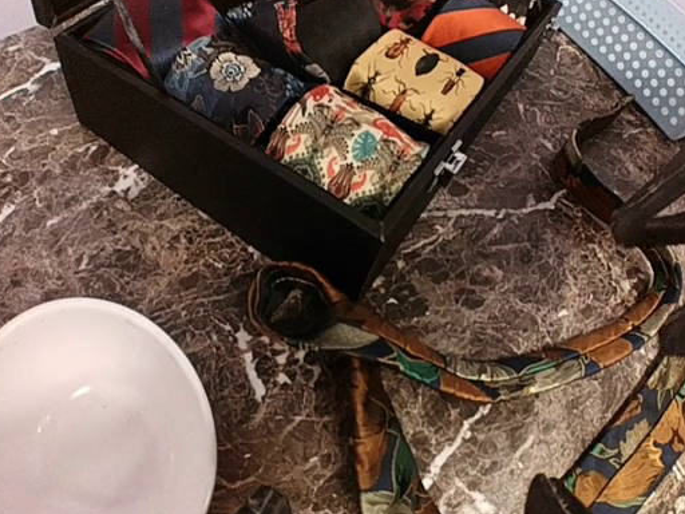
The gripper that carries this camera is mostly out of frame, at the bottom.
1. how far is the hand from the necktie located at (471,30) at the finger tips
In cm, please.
~30.8 centimetres
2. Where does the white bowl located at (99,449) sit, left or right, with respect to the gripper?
left
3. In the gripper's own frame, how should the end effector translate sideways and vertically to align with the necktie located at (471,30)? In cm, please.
right: 4.8 centimetres, then up: 11.8 centimetres
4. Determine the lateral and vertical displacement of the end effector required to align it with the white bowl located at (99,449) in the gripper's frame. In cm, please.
left: 14.1 centimetres, then down: 6.0 centimetres
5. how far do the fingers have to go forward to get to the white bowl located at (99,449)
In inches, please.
~2.2 inches
